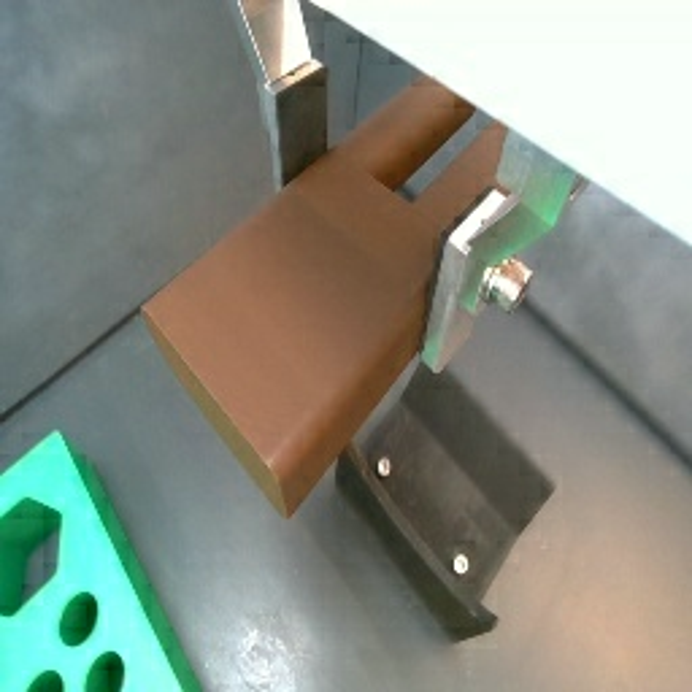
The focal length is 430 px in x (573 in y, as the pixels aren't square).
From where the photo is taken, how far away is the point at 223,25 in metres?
0.392

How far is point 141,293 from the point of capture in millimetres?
380

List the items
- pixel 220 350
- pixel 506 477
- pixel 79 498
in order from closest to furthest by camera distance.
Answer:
pixel 220 350, pixel 79 498, pixel 506 477

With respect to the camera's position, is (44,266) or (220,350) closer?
(220,350)

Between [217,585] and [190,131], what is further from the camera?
[190,131]

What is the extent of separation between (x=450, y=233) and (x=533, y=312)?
0.335m

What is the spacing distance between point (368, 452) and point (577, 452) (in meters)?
0.177

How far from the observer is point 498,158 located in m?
0.159

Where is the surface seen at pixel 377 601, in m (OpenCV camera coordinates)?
(0.028, 0.135, 0.300)

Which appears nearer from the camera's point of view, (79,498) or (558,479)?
(79,498)

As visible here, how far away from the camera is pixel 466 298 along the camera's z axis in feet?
0.391

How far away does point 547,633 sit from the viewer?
0.296 meters

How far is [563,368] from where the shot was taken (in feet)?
1.260

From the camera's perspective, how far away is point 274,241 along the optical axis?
137mm

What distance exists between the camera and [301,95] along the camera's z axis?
0.147m

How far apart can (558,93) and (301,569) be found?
0.291 metres

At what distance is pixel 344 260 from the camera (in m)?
0.133

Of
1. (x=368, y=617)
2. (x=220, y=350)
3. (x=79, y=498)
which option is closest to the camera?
(x=220, y=350)

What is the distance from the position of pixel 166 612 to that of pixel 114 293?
0.204m

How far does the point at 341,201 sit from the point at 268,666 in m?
0.244

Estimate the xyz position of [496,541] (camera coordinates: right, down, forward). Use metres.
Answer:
(0.117, 0.108, 0.313)

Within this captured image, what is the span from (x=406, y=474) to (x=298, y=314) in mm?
232

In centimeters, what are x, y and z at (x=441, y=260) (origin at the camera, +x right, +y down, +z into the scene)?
(2.9, -1.8, 11.6)
